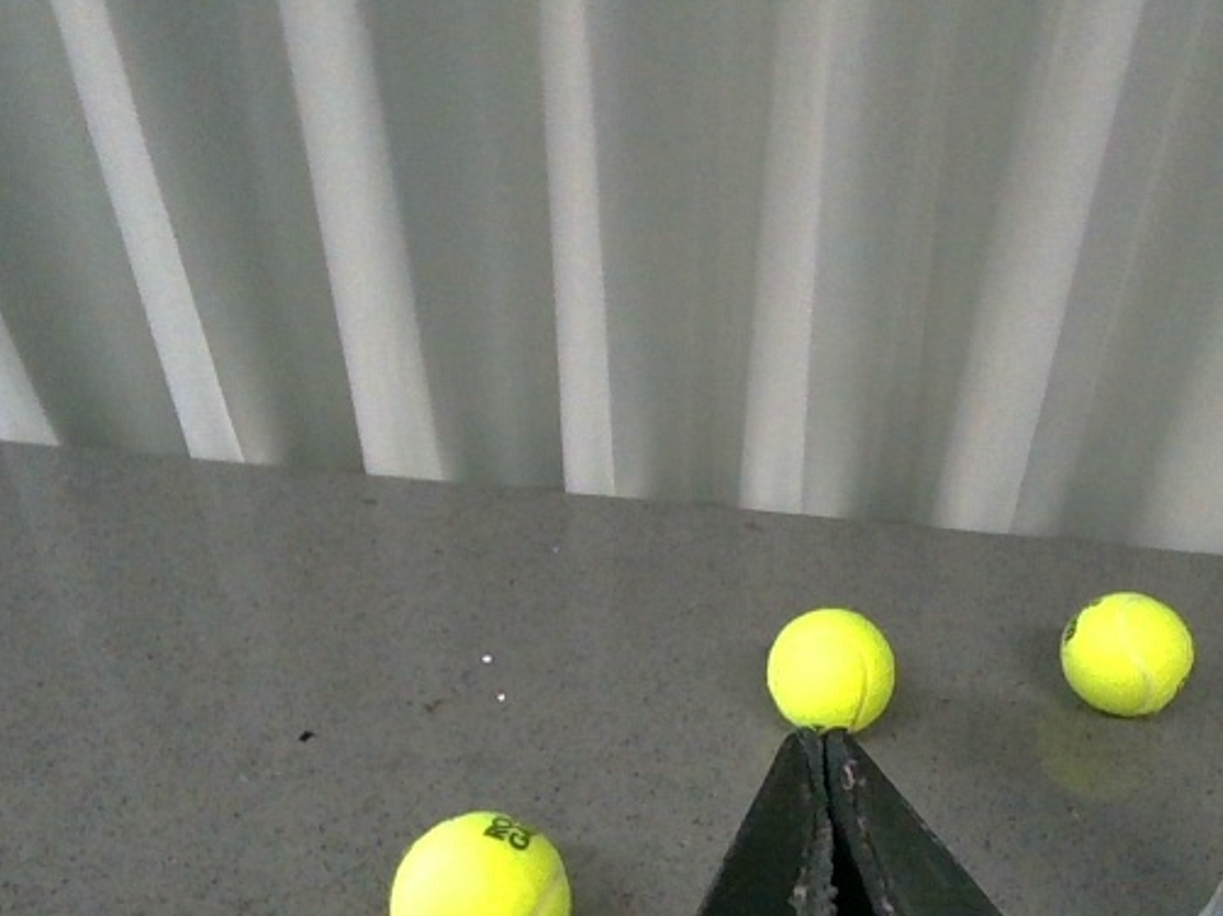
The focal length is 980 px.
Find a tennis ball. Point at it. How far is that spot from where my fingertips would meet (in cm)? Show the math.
Where the fingertips would meet: at (800, 772), depth: about 10.2 cm
Tennis ball: at (481, 887), depth: about 35.5 cm
Forward = object depth - fingertip depth = 35.5 - 10.2 = 25.3 cm
Right of the fingertips: about -9.5 cm
Down from the fingertips: about 9.6 cm
Distance = sqrt(forward^2 + right^2 + down^2) = sqrt(25.3^2 + (-9.5)^2 + 9.6^2) = 28.7 cm
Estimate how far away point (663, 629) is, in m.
0.598
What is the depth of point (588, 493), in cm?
75.2
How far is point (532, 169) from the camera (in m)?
0.629
